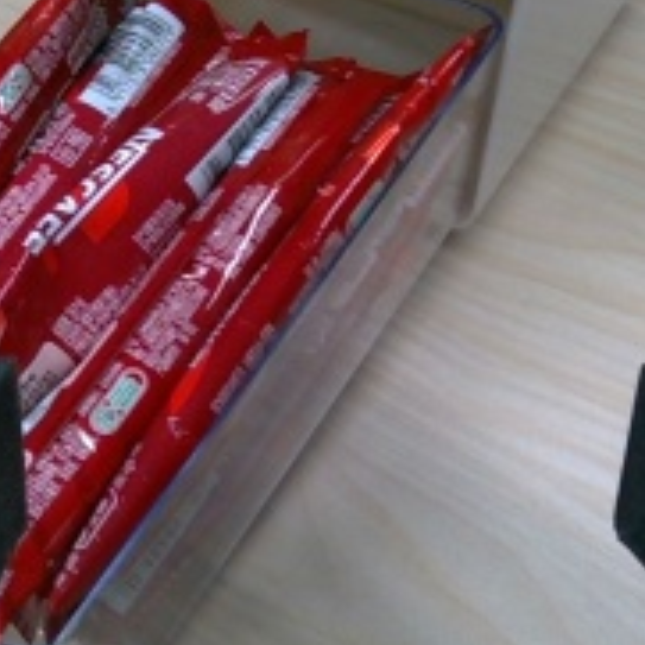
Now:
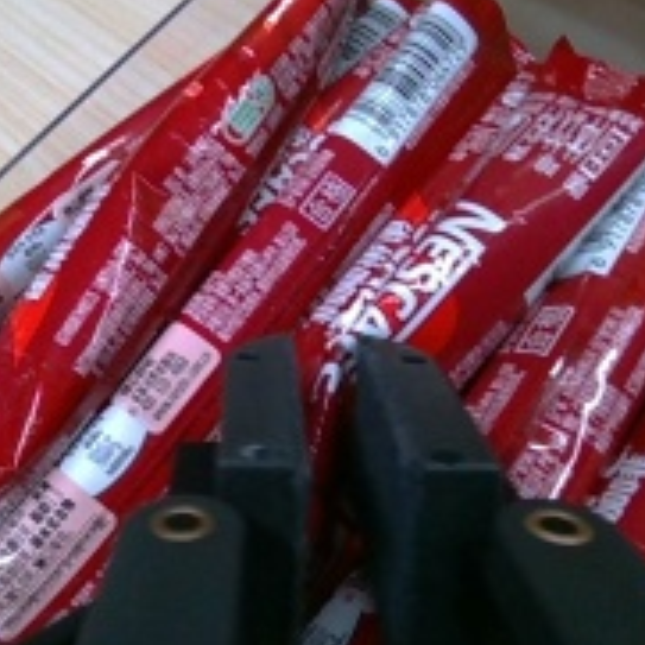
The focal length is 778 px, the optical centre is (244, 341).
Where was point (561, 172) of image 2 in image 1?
[206, 98]
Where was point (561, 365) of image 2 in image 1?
[211, 226]
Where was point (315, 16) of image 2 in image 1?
[58, 20]
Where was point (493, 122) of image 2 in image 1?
[196, 83]
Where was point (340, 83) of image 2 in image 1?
[86, 68]
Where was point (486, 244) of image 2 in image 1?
[148, 147]
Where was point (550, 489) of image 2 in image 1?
[193, 302]
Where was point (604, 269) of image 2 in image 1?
[245, 161]
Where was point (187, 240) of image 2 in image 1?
out of view
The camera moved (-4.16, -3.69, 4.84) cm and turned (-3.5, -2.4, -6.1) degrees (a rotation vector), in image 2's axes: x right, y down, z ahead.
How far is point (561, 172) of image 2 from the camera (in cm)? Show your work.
Match in image 1: (206, 98)
Lens distortion: small
With the camera's turn undone = (206, 98) rotated by (3.5, 2.4, 6.1) degrees = (267, 44)
Parallax in x = 267 − 561 = -294 px
Pixels from centre = 267 − 244 = 23 px
Depth = (focal length × move right − pixels from centre × move ahead) / parallax = (778 × (-4.16) − 23 × 4.84) / (-294) = (-3236.48 − 111.32) / (-294) = -3347.8 / (-294) = 11.4 cm
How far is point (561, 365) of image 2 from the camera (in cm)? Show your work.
Match in image 1: (211, 226)
Lens distortion: small
With the camera's turn undone = (211, 226) rotated by (3.5, 2.4, 6.1) degrees = (258, 176)
Parallax in x = 258 − 561 = -303 px
Pixels from centre = 258 − 244 = 14 px
Depth = (focal length × move right − pixels from centre × move ahead) / parallax = (778 × (-4.16) − 14 × 4.84) / (-303) = (-3236.48 − 67.76) / (-303) = -3304.24 / (-303) = 10.9 cm
